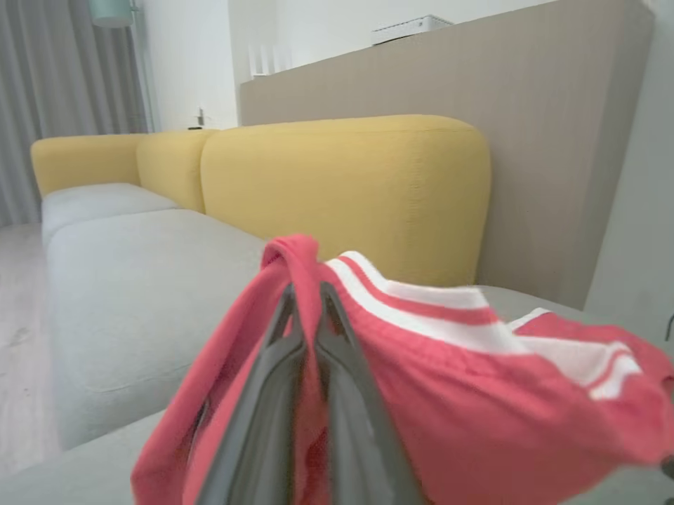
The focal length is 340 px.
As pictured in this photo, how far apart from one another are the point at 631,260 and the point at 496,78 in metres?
0.54

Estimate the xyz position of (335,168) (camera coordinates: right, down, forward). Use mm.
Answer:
(-5, -194, 806)

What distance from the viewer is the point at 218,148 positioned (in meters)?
1.32

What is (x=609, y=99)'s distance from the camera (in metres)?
0.67

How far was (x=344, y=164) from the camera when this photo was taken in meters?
0.79

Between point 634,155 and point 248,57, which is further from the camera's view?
point 248,57

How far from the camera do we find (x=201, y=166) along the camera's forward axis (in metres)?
1.47

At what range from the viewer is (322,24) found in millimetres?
1517

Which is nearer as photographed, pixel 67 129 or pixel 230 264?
pixel 230 264

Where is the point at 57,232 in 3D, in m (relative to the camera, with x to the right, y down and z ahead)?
(-1.008, -0.075, 1.147)

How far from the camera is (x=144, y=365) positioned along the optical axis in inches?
18.19

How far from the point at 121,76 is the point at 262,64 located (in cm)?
199.2

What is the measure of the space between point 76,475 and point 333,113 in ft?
3.93

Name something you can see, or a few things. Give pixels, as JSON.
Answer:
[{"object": "cloth", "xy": [457, 378]}]

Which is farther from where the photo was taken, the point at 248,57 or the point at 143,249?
the point at 248,57

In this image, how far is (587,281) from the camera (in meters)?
0.90

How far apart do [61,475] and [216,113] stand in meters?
1.98

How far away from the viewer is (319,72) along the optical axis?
1262 mm
